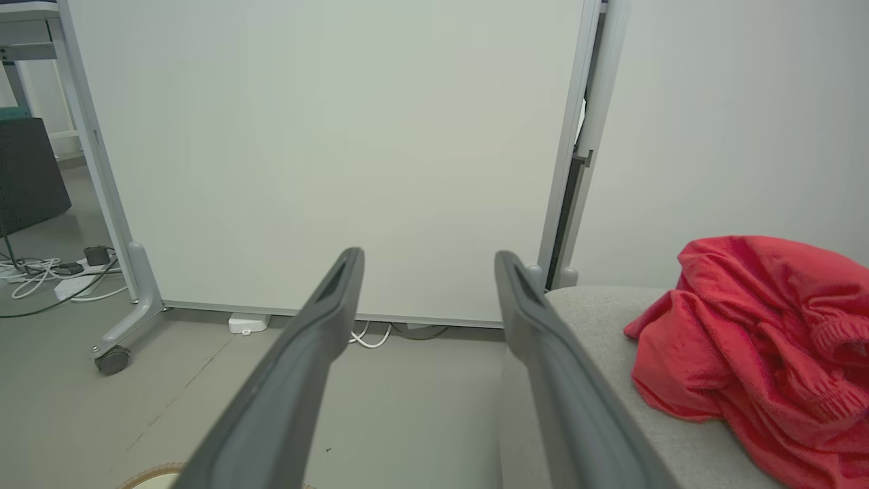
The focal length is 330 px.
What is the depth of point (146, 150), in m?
0.686
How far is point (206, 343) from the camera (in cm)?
81.9
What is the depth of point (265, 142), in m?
0.667
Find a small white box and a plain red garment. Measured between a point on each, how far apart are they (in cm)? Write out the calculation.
Small white box: at (246, 323), depth ≈ 85.8 cm
Plain red garment: at (752, 358), depth ≈ 21.6 cm
Offset in the image plane ≈ 71.5 cm
Depth offset = 85.8 - 21.6 = 64.2 cm
Straight-line distance = √(offset in the image plane² + depth offset²) = √(71.5² + 64.2²) = 96.1 cm
